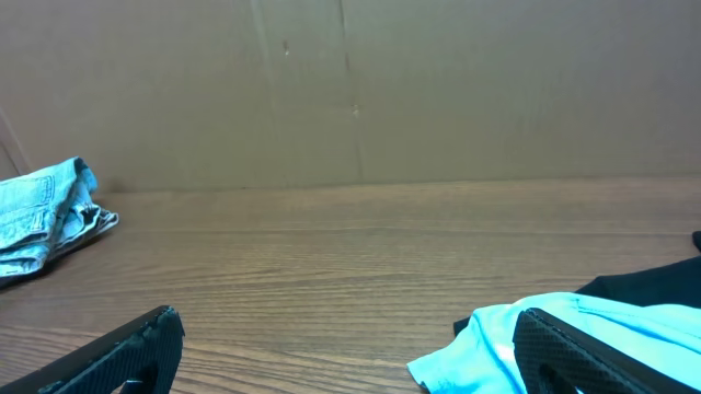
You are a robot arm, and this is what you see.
forward reach from the jaw tips to the black garment at column 665, row 285 - 7.5 inches
the black garment at column 665, row 285 left/right of gripper - right
